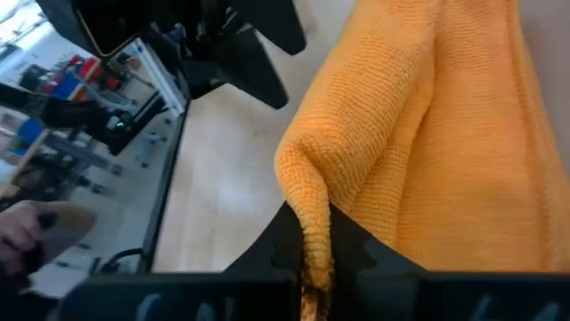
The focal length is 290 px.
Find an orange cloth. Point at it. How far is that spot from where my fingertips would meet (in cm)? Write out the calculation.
Where the fingertips would meet: pixel (313, 211), depth ≈ 10.9 cm
Orange cloth: pixel (306, 201), depth ≈ 8.6 cm
Forward = object depth - fingertip depth = 8.6 - 10.9 = -2.3 cm
Right of the fingertips ≈ -0.4 cm
Down from the fingertips ≈ -0.7 cm
Distance = sqrt(forward^2 + right^2 + down^2) = sqrt((-2.3)^2 + (-0.4)^2 + (-0.7)^2) = 2.4 cm
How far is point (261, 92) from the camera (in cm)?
18.0
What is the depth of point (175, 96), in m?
0.456
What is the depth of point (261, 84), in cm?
18.2
